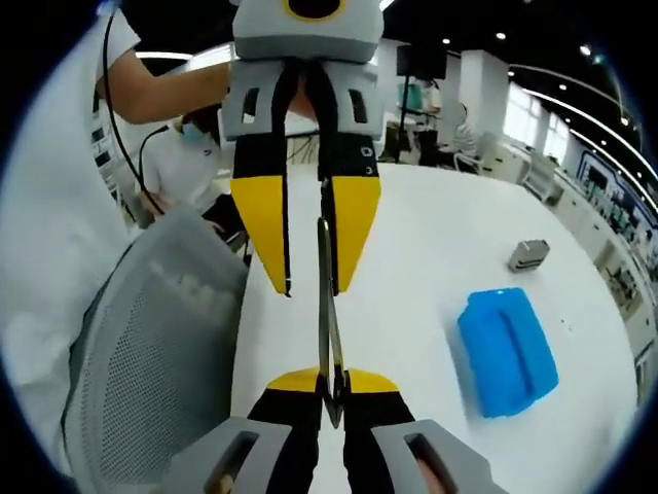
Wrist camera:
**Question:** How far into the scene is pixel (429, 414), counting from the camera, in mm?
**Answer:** 182 millimeters

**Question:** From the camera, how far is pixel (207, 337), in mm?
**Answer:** 232 millimeters

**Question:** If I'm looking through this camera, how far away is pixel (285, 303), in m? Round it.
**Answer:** 0.29 meters

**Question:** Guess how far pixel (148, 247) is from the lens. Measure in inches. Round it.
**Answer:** 7 inches

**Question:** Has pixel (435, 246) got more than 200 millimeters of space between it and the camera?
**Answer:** Yes

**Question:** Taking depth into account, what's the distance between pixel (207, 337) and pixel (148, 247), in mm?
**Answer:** 134 millimeters

